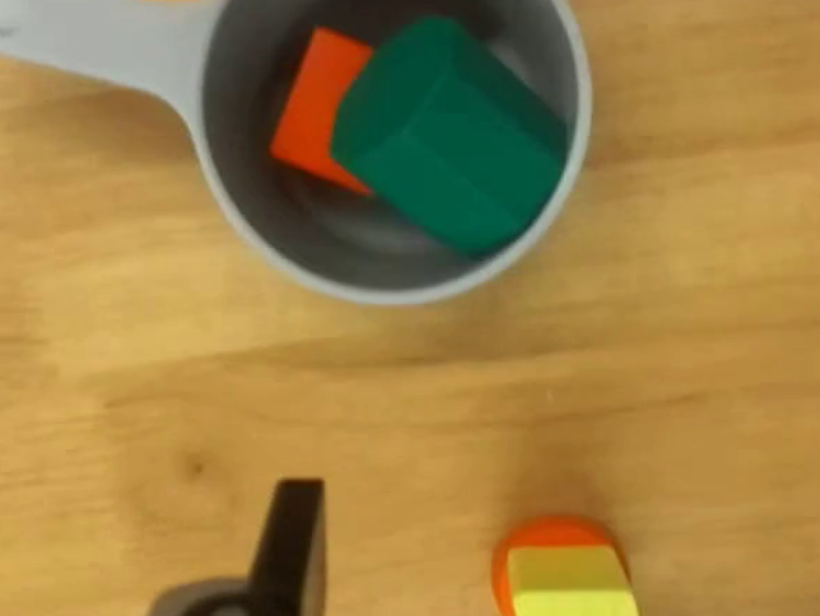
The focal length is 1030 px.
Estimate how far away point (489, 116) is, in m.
0.211
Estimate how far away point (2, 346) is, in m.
0.297
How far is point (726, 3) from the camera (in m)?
0.268
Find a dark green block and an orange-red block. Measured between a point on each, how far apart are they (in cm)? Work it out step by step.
Dark green block: pixel (451, 133), depth ≈ 20.8 cm
Orange-red block: pixel (321, 105), depth ≈ 24.2 cm
Gap across the image ≈ 3.3 cm
Depth gap = 24.2 − 20.8 = 3.4 cm
Total distance = √(gap across the image² + depth gap²) = √(3.3² + 3.4²) = 4.7 cm
